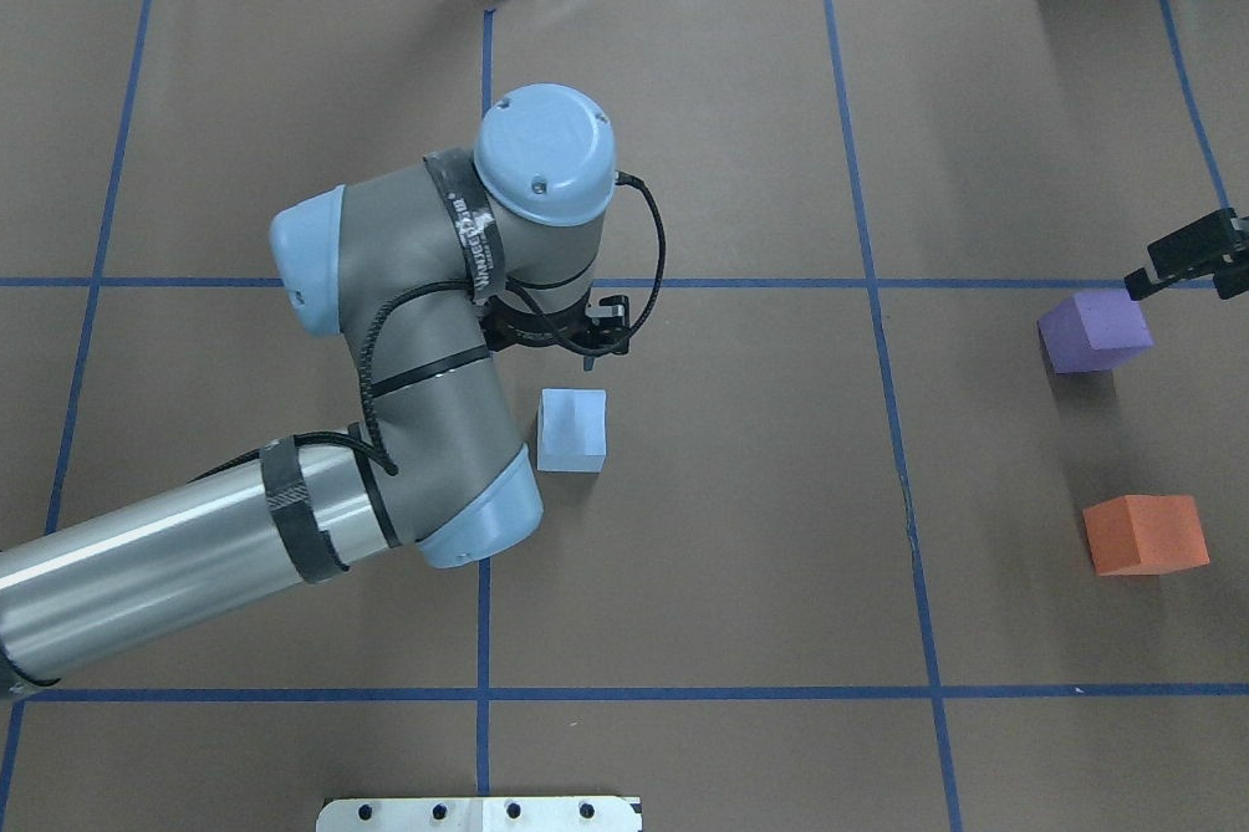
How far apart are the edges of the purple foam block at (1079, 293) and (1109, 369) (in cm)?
8.7
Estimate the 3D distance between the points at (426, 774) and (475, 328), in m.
0.440
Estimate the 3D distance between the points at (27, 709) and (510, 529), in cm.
53.2
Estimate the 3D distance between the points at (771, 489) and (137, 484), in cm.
60.0
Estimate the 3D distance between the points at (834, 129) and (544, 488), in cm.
52.9
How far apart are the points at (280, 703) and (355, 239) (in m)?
0.472
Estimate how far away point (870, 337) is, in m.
0.884
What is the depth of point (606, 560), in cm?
79.8
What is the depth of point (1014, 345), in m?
0.886
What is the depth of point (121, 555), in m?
0.448
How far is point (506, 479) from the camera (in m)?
0.476
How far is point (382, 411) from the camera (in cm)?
47.8
